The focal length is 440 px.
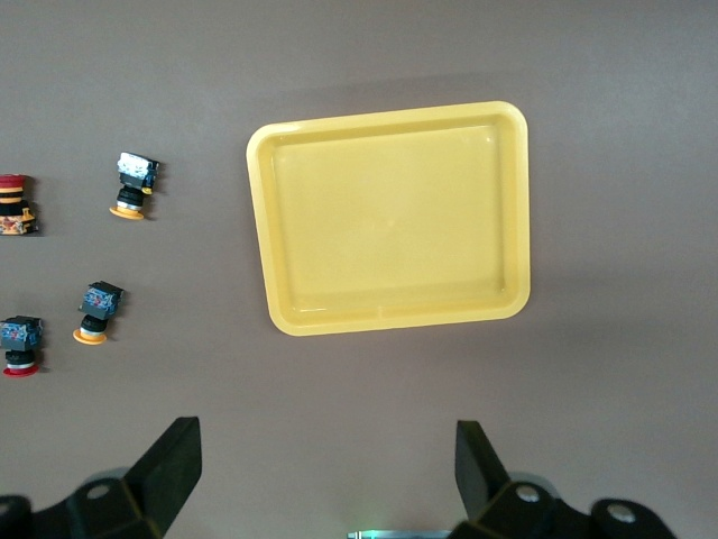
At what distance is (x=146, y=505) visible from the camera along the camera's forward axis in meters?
0.112

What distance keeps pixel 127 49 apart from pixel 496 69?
0.446 m

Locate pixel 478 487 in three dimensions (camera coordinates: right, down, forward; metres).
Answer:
(0.032, 0.060, 0.120)

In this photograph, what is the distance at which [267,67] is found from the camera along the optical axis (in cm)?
52.2

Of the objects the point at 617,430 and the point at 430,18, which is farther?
the point at 617,430

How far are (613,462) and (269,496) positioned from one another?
506mm

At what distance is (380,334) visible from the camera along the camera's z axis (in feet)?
1.933

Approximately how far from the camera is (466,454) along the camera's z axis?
0.435ft

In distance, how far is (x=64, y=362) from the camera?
0.612 m

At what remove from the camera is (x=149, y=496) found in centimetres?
11.4

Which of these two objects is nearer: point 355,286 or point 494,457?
point 494,457

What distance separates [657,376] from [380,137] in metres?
0.497

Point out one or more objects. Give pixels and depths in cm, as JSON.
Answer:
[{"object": "yellow-capped buttons", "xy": [97, 312], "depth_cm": 55.8}, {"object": "yellow tray", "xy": [394, 119], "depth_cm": 50.8}]

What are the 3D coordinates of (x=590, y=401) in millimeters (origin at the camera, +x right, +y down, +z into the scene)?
(320, 182, 602)

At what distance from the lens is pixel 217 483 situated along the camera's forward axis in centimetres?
64.6

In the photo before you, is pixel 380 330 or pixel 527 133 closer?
pixel 527 133

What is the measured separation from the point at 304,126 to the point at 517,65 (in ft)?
0.867

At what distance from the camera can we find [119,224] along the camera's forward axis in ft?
1.864
